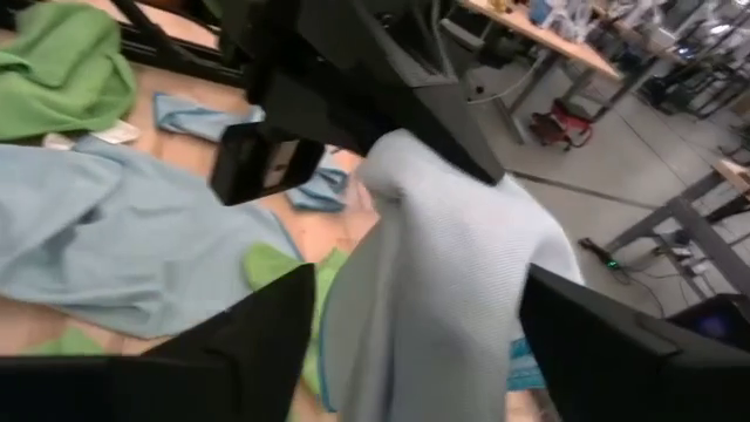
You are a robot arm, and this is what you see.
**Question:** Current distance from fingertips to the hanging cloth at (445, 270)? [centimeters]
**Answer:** 2.2 cm in a straight line.

